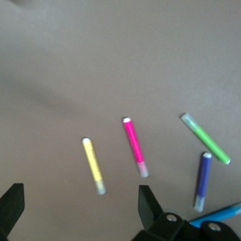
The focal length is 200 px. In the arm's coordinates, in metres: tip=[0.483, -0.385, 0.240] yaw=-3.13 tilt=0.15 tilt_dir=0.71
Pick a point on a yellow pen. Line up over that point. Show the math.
Yellow pen: pixel (94, 164)
Where the gripper would land: (102, 130)
Offset right in the picture ≈ -0.019 m
Offset up in the picture ≈ -0.075 m
Picture right, in the arm's axes = (cos(yaw), sin(yaw)) = (cos(-3.13), sin(-3.13)) = (-1.000, -0.012)
Picture up, in the arm's axes = (-sin(yaw), cos(yaw)) = (0.012, -1.000)
Move = offset right * picture right + offset up * picture up = -0.019 * (-1.000, -0.012) + (-0.075) * (0.012, -1.000) = (0.018, 0.075) m
New position = tip + move = (0.483, -0.385) + (0.018, 0.075) = (0.501, -0.310) m
Length of the move = sqrt(0.018^2 + 0.075^2) = 0.077 m
Lined up before moving (within 0.02 m)? 0.077 >= 0.02, so no
